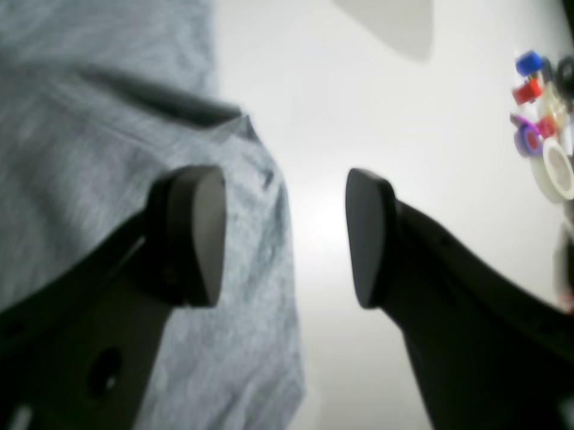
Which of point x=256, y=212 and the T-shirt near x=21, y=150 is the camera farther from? Point x=256, y=212 is the more distant one.
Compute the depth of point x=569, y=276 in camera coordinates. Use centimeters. Its depth is about 53.1 cm.
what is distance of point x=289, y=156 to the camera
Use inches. Looks like 11.4 in.
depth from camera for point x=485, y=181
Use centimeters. Maybe 47.9 cm.
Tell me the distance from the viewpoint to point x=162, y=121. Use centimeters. 22.6 cm from the camera.
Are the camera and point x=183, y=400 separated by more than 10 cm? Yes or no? Yes.
